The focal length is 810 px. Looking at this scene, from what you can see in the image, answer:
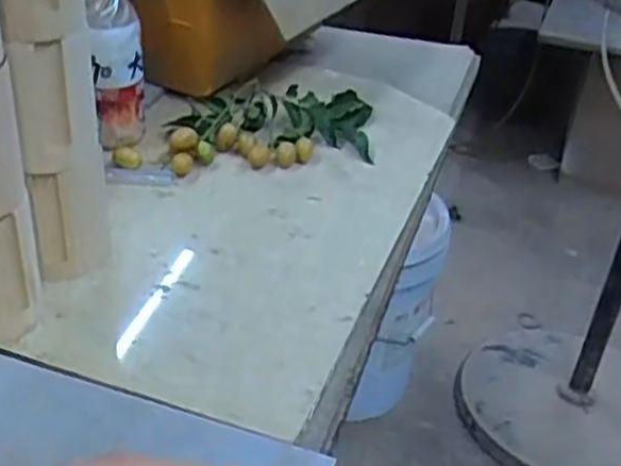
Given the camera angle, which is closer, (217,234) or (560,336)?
(217,234)

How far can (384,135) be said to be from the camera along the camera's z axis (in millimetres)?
874

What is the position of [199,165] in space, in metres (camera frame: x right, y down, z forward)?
(-0.109, -0.066, 0.788)

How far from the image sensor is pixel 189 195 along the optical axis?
75.3 centimetres

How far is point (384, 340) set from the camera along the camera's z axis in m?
1.394

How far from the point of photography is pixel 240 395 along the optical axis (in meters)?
0.544

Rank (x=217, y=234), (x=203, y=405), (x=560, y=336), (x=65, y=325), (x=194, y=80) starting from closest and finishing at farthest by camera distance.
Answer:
(x=203, y=405)
(x=65, y=325)
(x=217, y=234)
(x=194, y=80)
(x=560, y=336)

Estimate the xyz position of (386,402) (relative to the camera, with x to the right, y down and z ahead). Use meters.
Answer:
(0.137, 0.306, 1.468)

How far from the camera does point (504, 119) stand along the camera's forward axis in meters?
2.348

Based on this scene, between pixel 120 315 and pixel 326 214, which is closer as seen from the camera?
pixel 120 315

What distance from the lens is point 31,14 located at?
519 millimetres

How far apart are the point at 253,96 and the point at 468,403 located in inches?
35.09

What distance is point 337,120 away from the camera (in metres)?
0.873

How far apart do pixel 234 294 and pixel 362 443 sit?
2.793 ft

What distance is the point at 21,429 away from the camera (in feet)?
1.665

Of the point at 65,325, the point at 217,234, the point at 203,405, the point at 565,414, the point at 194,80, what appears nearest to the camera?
the point at 203,405

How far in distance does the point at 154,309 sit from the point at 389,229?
0.233 meters

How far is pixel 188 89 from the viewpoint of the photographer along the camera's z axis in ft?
2.973

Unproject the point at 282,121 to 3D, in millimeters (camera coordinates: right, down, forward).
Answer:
(-30, -117, 854)

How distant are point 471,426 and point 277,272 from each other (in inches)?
37.73

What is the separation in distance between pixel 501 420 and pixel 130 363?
106.6 centimetres

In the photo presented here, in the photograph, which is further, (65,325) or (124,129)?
(124,129)

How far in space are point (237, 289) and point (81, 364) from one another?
5.47 inches
